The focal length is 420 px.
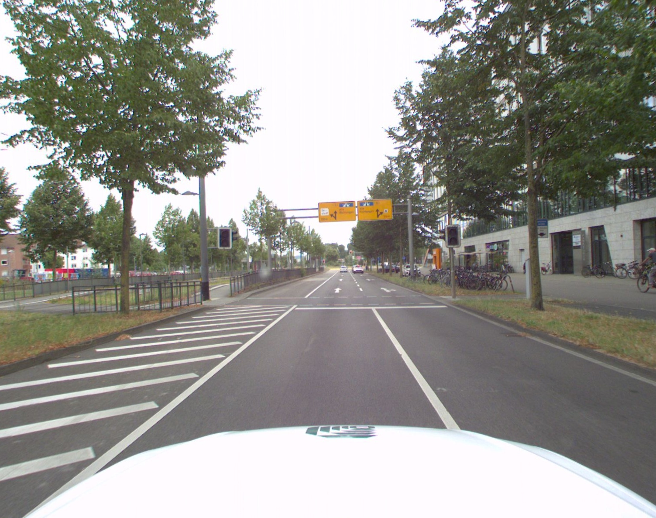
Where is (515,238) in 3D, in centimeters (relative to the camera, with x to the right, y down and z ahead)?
(2032, -218, 4551)

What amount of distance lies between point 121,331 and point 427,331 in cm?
695

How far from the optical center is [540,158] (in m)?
12.5

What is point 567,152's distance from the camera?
38.5 ft

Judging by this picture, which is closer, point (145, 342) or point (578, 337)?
point (578, 337)

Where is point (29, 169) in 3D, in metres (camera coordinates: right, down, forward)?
(-7.07, -2.10, 10.20)

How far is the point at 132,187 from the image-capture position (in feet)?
37.5

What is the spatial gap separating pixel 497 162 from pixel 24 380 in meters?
14.0

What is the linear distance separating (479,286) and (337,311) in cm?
1064

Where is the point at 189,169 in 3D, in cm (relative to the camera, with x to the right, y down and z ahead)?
(-368, -234, 1137)

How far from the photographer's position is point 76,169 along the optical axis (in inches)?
429

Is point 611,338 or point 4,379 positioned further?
point 611,338

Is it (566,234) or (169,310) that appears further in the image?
(566,234)

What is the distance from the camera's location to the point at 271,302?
59.7ft

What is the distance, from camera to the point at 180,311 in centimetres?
1372

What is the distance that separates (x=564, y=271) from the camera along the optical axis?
36359mm

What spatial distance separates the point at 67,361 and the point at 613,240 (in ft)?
107

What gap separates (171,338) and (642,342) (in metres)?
8.86

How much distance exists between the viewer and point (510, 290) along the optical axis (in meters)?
21.1

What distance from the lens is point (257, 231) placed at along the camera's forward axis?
32646mm

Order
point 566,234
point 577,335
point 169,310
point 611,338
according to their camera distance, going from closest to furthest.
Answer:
point 611,338
point 577,335
point 169,310
point 566,234

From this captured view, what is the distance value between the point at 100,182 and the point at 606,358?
13.2 m

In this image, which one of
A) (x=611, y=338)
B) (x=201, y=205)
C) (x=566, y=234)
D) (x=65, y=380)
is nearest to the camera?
(x=65, y=380)
